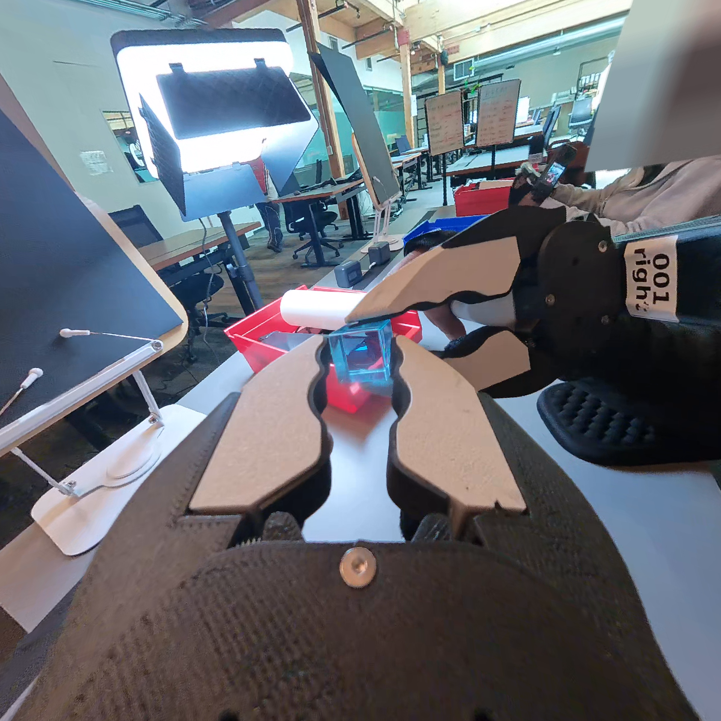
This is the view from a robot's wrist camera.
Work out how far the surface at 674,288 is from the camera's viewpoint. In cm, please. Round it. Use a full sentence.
The image puts the surface at 674,288 at a depth of 14 cm.
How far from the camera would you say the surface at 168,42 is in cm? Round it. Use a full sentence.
Looking through the camera, the surface at 168,42 is about 33 cm away.
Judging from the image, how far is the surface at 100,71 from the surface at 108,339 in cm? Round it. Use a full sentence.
The real-world distance between the surface at 100,71 and the surface at 108,339 is approximately 547 cm.
